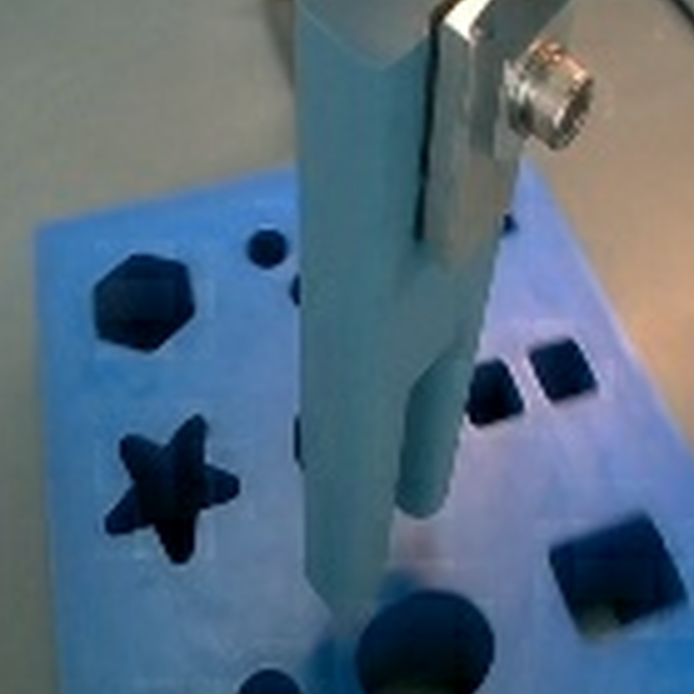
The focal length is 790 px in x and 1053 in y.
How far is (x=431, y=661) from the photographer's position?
0.285m

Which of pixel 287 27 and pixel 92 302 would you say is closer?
pixel 92 302

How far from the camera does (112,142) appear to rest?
1.448 ft

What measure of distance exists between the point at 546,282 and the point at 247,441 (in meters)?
0.139

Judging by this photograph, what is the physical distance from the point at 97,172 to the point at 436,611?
0.886 feet

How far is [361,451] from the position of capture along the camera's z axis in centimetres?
17.3

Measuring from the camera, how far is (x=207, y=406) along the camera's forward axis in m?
0.291

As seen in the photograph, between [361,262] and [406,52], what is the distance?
33 mm

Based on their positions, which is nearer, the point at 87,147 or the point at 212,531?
the point at 212,531

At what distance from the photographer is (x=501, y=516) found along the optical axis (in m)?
0.275

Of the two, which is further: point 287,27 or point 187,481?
point 287,27

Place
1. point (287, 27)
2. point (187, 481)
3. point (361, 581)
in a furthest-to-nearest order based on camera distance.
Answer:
point (287, 27)
point (187, 481)
point (361, 581)

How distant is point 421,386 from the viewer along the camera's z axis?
0.199 m

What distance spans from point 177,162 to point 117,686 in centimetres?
25.3

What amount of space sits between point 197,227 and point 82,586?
0.435 ft

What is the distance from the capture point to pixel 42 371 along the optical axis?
297 mm

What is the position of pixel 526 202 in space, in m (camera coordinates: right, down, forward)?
(0.083, -0.050, 0.360)

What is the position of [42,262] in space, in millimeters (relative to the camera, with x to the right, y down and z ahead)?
(-127, -27, 327)

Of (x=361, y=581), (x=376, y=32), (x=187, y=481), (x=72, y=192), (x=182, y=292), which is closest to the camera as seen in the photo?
(x=376, y=32)

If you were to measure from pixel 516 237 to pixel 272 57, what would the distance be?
21.4 cm

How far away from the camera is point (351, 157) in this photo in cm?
12.6

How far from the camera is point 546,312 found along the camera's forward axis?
32.6 centimetres

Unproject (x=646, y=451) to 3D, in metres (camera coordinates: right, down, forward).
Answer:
(0.113, 0.030, 0.293)
